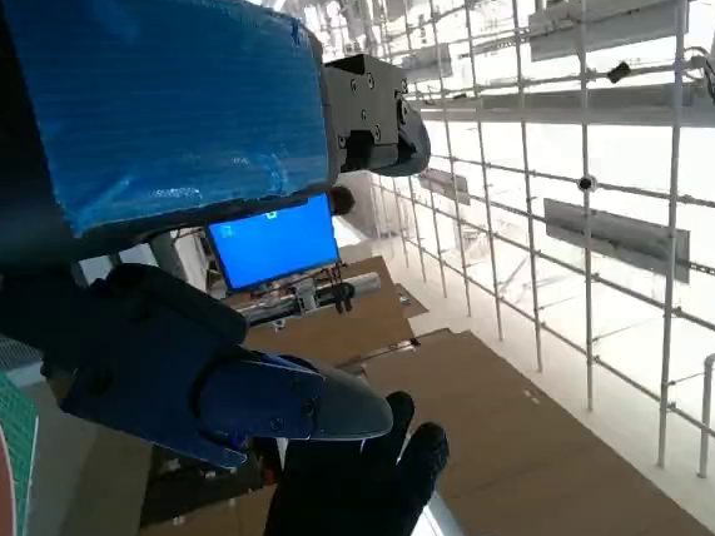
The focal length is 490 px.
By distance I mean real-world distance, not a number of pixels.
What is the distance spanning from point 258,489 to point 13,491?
2509 mm

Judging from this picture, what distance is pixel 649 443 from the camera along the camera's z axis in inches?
106.95

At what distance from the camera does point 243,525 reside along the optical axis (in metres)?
2.317

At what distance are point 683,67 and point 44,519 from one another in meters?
3.065

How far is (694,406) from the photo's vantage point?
2.723 meters

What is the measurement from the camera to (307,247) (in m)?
1.349

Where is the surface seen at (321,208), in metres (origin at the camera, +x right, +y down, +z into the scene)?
(-0.097, -0.157, 1.303)

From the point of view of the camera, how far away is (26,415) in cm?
47.6

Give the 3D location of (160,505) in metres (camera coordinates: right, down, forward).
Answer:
(-1.020, 1.232, 2.461)

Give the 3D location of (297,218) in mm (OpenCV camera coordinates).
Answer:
(-158, -129, 1290)

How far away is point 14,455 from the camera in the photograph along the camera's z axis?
43.4 cm

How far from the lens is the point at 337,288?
2684mm

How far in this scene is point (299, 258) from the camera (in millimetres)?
1358

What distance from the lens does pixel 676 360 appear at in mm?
2752
